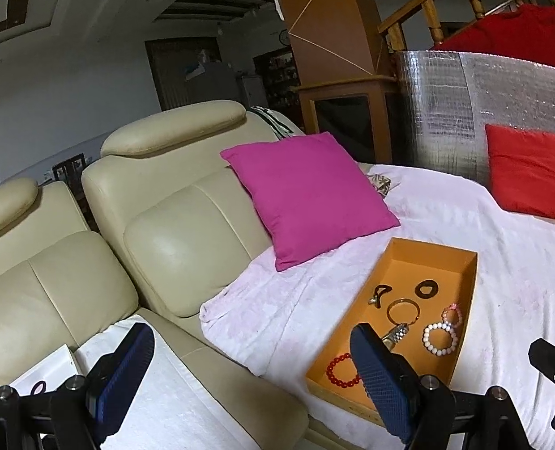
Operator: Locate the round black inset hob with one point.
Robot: The camera can't see the round black inset hob from here.
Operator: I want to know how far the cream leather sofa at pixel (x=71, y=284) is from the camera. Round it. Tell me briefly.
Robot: Close to 0.5m.
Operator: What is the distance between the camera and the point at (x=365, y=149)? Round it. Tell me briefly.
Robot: I'd say 1.2m.
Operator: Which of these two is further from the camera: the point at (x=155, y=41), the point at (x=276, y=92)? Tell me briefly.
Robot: That would be the point at (x=276, y=92).
